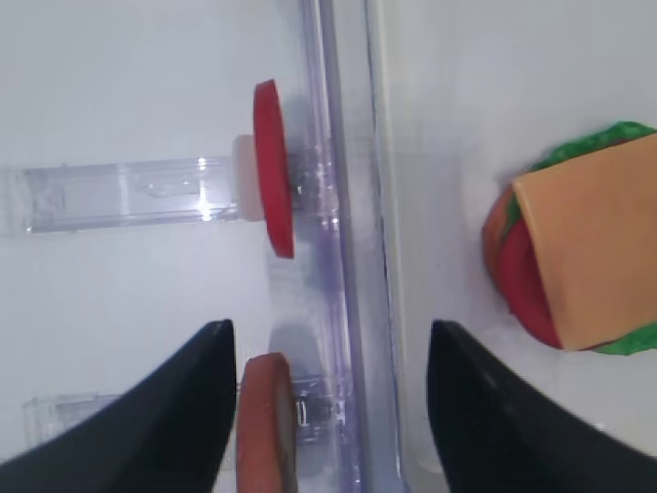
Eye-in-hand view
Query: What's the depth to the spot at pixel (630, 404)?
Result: 28.6 cm
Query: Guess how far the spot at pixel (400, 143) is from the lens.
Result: 27.6 cm
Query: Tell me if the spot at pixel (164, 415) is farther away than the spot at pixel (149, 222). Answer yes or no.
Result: no
